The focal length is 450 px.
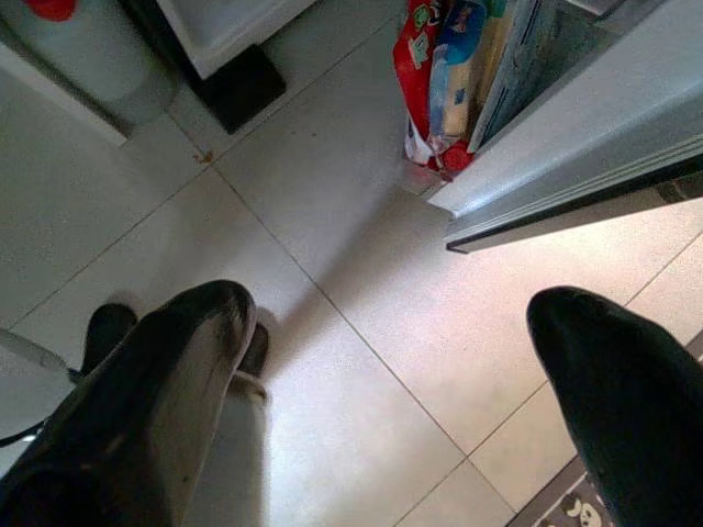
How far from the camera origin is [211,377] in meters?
0.08

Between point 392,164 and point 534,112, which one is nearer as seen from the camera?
point 534,112

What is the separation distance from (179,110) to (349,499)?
62.7 centimetres

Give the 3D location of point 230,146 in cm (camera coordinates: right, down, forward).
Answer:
(-18.2, -16.7, 65.9)

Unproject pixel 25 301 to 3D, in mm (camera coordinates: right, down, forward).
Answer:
(-462, 61, 625)

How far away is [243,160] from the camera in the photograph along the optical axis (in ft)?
2.16

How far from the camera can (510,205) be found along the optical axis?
0.43 metres

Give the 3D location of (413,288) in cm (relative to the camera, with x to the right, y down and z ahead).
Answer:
(9.3, 4.5, 67.1)

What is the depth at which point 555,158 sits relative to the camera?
1.148 ft

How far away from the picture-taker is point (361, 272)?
66.5 centimetres

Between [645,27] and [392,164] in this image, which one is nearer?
[645,27]

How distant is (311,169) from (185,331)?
611mm

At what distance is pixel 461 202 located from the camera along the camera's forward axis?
0.58 metres

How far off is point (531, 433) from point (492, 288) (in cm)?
22.8

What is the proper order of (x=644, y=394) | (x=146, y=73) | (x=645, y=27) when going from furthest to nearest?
(x=146, y=73), (x=645, y=27), (x=644, y=394)

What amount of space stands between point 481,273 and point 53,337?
2.069 ft

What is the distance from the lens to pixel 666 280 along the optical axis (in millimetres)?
724

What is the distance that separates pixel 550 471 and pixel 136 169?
0.77 metres

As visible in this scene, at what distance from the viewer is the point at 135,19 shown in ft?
1.72

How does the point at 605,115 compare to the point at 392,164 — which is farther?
the point at 392,164

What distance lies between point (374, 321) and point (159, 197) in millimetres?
365

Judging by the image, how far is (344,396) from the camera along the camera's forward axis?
654 mm

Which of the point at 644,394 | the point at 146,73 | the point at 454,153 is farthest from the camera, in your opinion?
the point at 146,73
